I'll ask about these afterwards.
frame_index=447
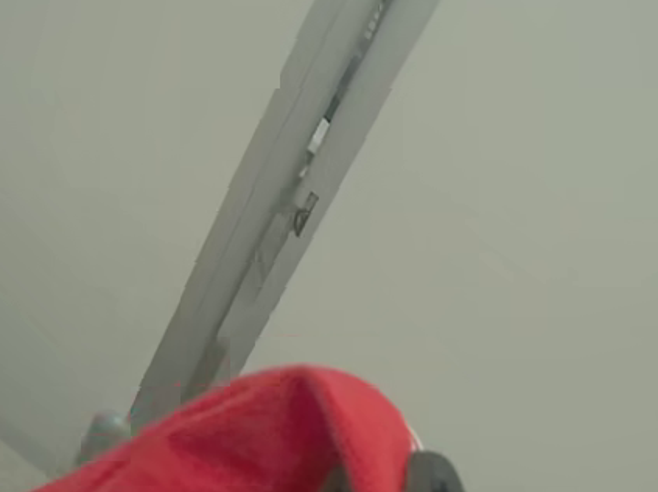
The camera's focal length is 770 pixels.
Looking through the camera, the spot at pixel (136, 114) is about 63.3 centimeters away.
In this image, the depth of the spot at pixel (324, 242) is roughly 58.1 centimeters.
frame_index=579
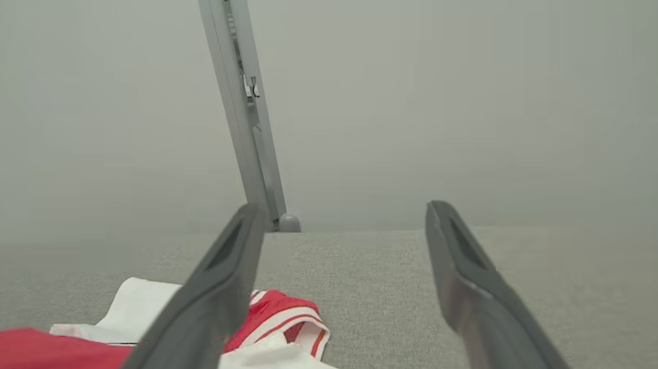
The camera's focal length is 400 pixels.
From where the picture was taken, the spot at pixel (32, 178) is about 80.6 centimeters away.
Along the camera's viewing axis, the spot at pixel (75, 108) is 72.0 centimeters out.
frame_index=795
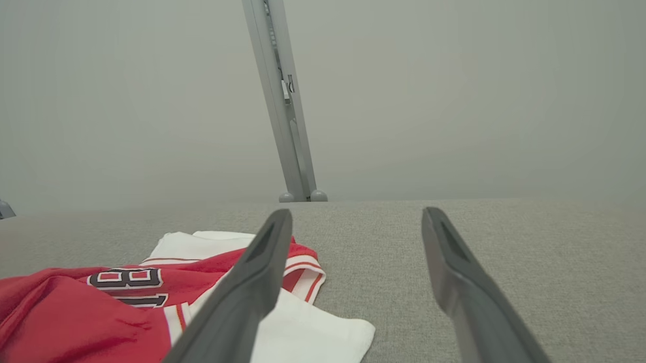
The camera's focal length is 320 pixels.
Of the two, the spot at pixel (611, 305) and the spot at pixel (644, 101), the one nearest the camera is the spot at pixel (611, 305).
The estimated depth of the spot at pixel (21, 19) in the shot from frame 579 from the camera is 66.5 centimeters.
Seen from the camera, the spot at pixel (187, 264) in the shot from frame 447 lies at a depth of 62.2 centimeters.
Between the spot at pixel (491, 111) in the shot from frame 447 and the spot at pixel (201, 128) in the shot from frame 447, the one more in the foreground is the spot at pixel (491, 111) in the shot from frame 447.
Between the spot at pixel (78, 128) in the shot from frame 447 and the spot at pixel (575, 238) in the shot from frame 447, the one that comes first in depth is the spot at pixel (575, 238) in the shot from frame 447.
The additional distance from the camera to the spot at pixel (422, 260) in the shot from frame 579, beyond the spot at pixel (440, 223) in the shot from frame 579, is 26.9 centimeters.
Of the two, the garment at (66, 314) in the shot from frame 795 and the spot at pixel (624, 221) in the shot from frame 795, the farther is the spot at pixel (624, 221) in the shot from frame 795.
